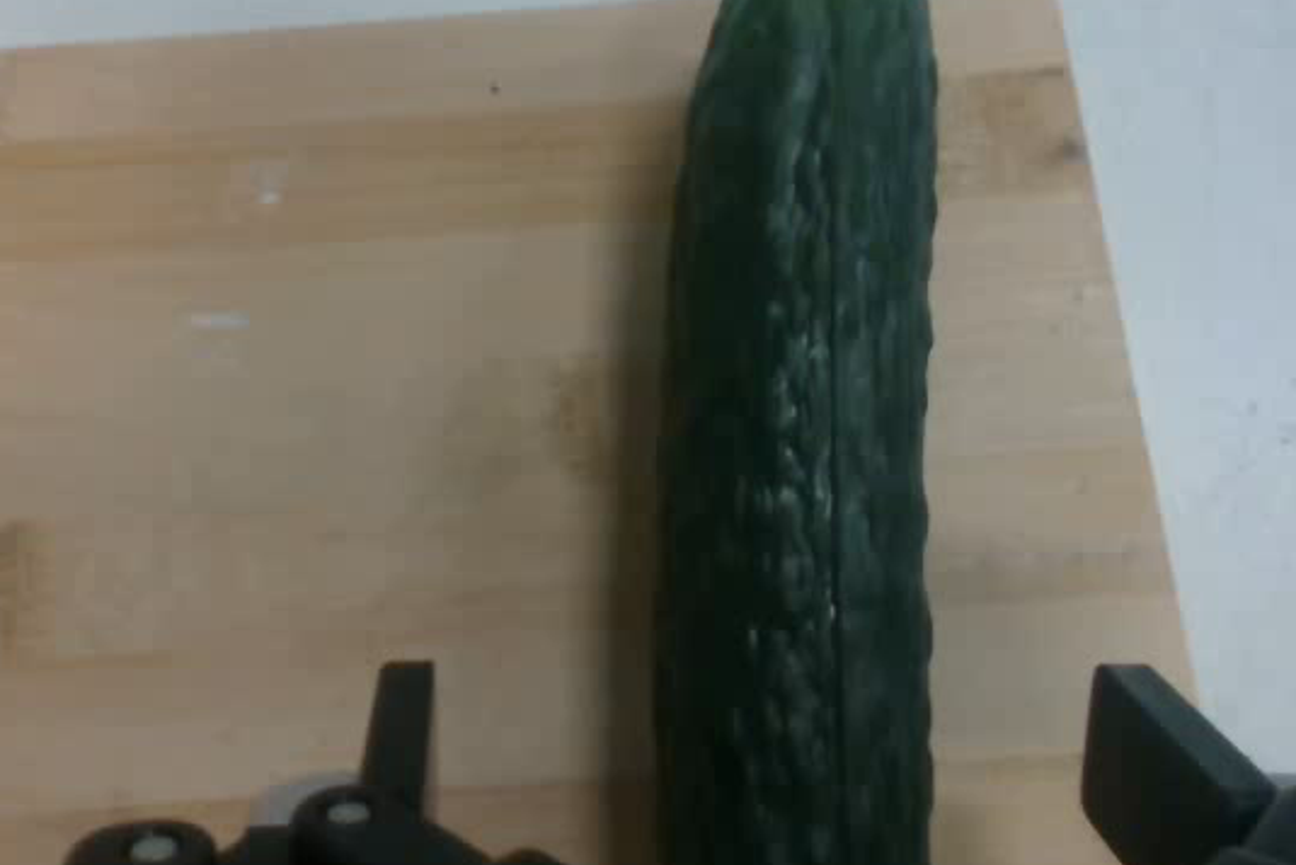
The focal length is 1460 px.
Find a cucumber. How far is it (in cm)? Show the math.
Location: (793, 606)
Edge pixels: (661, 412), (923, 414)
Size in pixels = sqrt((923 - 661)**2 + (414 - 412)**2) = 262 px
Real size ~ 3.7 cm
Depth = focal length * real size / size in pixels = 1460 * 3.7 / 262 = 20.6 cm
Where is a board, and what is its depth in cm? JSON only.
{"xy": [199, 376], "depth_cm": 24.4}
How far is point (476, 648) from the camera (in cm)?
23.1
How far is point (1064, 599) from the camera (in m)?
0.23
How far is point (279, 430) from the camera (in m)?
0.24
